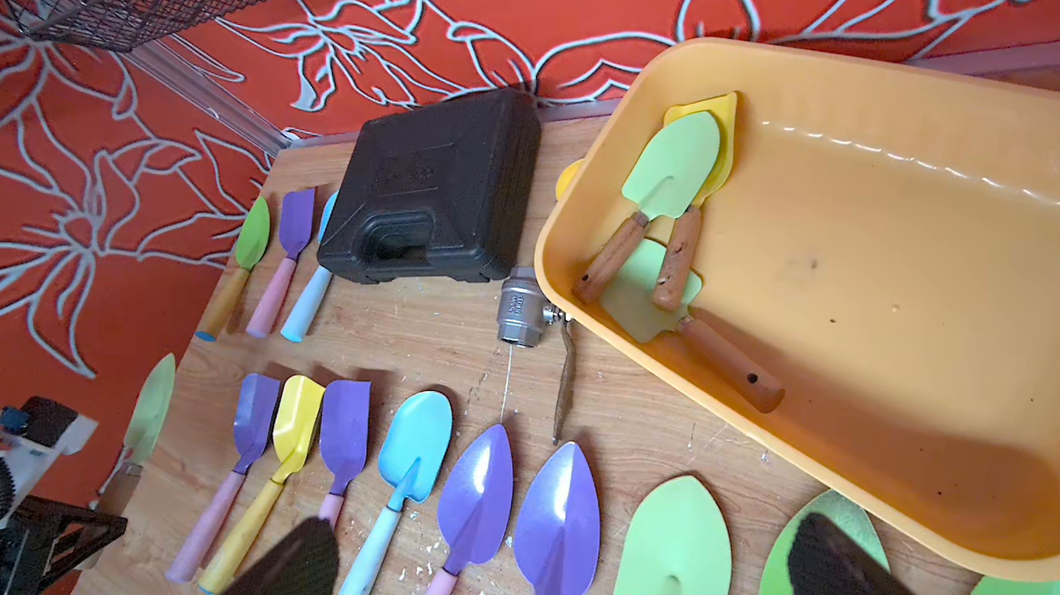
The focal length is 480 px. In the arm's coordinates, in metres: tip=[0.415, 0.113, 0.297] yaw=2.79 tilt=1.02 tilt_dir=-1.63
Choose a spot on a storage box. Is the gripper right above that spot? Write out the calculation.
Storage box: pixel (1004, 311)
Where the gripper would land: (745, 547)
Offset right in the image ≈ 0.177 m
Offset up in the image ≈ 0.125 m
Image right, in the arm's axes = (cos(yaw), sin(yaw)) = (cos(2.79), sin(2.79)) = (-0.939, 0.344)
Image up, in the arm's axes = (-sin(yaw), cos(yaw)) = (-0.344, -0.939)
Move = offset right * image right + offset up * image up = 0.177 * (-0.939, 0.344) + 0.125 * (-0.344, -0.939) = (-0.209, -0.056) m
Goal = tip + move = (0.415, 0.113) + (-0.209, -0.056) = (0.206, 0.057) m
Length of the move = sqrt((-0.209)^2 + (-0.056)^2) = 0.216 m
Lined up (within 0.02 m)? 0.216 >= 0.02, so no
